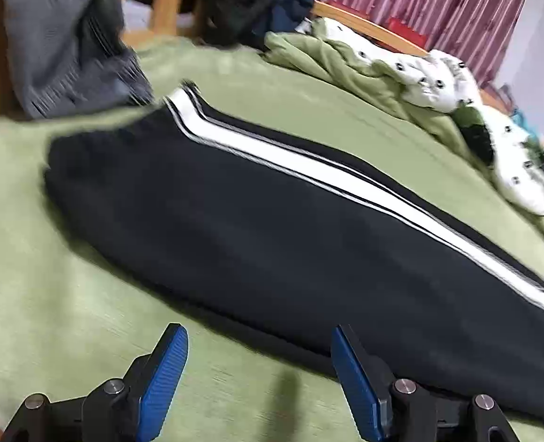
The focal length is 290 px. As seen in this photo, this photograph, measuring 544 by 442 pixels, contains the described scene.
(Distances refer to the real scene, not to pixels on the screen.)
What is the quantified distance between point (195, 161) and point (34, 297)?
0.545 ft

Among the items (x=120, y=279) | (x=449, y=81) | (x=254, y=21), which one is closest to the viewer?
(x=120, y=279)

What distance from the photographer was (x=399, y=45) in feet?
2.86

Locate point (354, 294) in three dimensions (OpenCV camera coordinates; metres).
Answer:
(0.055, 0.047, 0.182)

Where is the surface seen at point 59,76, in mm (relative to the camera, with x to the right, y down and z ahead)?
(-266, -198, 263)

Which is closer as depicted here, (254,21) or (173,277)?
(173,277)

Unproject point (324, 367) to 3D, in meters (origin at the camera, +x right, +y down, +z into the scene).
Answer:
(0.028, 0.076, 0.136)

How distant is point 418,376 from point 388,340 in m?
0.03

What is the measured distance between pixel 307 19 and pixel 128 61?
2.654 ft

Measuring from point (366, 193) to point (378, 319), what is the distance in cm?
14.6

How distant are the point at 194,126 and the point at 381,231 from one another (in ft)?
0.68

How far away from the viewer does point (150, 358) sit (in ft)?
0.27

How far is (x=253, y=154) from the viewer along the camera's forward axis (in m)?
0.27

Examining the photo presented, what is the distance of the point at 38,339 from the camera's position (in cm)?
9.4

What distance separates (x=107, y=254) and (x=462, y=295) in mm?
288

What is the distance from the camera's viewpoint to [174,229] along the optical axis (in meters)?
0.17

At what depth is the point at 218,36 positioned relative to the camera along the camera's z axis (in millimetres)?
725

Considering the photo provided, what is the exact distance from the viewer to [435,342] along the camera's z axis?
172 millimetres

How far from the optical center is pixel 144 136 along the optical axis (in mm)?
232

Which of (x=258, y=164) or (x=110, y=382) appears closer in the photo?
(x=110, y=382)

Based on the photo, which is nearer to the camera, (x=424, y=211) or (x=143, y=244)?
(x=143, y=244)

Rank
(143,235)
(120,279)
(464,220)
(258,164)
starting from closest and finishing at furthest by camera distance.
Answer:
1. (120,279)
2. (143,235)
3. (258,164)
4. (464,220)

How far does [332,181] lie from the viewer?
27.9 centimetres
